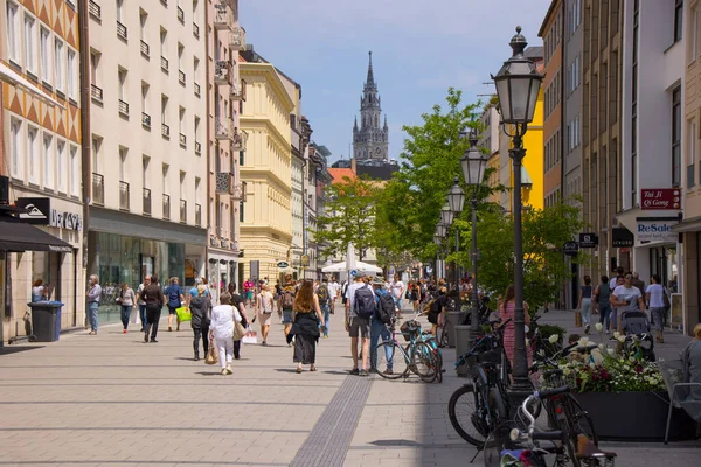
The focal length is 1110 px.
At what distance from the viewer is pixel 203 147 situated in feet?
172

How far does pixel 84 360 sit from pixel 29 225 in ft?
15.6

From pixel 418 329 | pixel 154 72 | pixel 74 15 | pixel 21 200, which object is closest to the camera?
pixel 418 329

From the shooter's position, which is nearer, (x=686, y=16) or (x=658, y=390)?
(x=658, y=390)

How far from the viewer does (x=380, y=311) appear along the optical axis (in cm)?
1914

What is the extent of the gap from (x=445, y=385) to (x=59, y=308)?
47.2 feet

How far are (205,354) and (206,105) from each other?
101 feet

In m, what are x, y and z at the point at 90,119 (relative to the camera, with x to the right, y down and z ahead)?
(-8.34, -3.65, 35.56)

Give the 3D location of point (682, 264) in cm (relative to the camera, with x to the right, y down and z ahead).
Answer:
(869, 81, 2898)

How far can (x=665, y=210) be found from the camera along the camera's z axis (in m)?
27.8

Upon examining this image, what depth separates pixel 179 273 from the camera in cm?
4906

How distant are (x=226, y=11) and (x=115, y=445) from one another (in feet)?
159

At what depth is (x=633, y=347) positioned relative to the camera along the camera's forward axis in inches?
472

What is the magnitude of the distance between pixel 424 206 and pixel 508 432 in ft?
160

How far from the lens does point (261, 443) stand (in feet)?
37.1

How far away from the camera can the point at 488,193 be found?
56.1 meters

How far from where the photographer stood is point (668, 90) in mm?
31969

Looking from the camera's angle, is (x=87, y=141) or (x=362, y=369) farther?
(x=87, y=141)

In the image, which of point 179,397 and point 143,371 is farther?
point 143,371

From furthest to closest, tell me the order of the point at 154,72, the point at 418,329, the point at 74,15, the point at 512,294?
the point at 154,72 → the point at 74,15 → the point at 418,329 → the point at 512,294

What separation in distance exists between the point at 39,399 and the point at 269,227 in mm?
61560

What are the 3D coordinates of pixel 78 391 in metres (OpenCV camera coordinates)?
(-4.03, 2.35, 16.44)

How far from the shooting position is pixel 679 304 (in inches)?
1144
